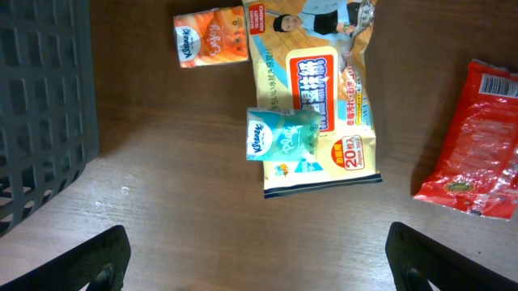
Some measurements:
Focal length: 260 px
### Along the gripper's forward direction, how far do the fingertips have left to the small teal-green plastic packet located at [283, 130] in centimetres?
17.0 centimeters

### Is the gripper pointing at the small teal-green plastic packet located at [283, 130] tightly enough, meaning within 2 centimeters? Return a boolean.
false

